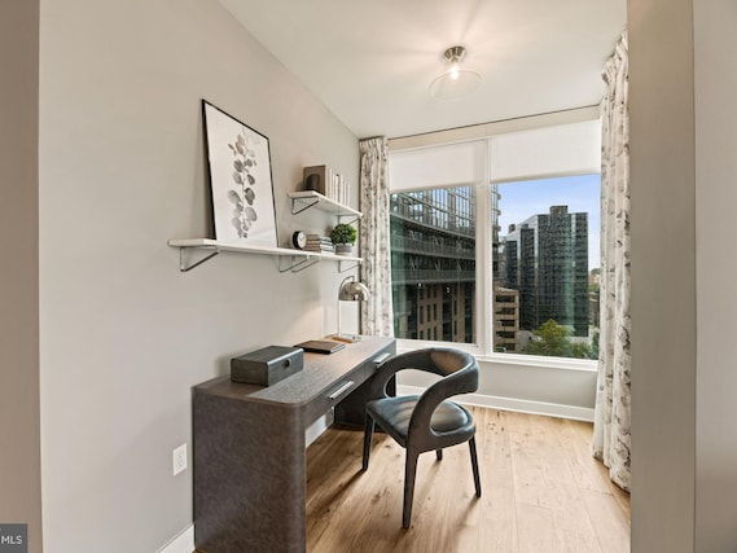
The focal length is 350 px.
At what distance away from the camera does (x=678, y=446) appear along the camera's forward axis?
0.91m

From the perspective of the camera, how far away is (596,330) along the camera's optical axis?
312 cm

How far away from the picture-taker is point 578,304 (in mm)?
3196

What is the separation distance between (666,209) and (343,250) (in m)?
2.14

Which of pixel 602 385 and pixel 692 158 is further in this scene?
pixel 602 385

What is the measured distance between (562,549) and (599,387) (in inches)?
48.9

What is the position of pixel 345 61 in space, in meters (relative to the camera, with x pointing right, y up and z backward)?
(-0.16, 1.43, -2.34)

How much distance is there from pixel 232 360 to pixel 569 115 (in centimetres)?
327

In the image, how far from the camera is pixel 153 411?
4.60ft

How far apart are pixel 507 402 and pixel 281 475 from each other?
252 cm

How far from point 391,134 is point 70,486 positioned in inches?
137

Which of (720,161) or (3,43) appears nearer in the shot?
(720,161)

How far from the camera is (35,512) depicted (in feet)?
3.49

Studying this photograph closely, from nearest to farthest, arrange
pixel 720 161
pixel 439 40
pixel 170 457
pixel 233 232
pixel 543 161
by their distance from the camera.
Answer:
pixel 720 161 < pixel 170 457 < pixel 233 232 < pixel 439 40 < pixel 543 161

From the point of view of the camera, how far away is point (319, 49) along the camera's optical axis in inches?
87.1

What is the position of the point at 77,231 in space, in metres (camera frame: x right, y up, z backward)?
(-0.98, 0.15, -1.14)

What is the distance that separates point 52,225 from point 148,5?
40.0 inches

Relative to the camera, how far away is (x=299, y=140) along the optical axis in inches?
100

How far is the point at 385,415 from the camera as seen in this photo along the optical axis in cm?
205

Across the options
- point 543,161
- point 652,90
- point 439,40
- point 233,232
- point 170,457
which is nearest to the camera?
point 652,90

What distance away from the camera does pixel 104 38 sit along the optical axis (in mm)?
1234

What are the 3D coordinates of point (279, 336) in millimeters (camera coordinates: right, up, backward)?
(-587, -386, -2271)

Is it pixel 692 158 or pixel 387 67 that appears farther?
pixel 387 67
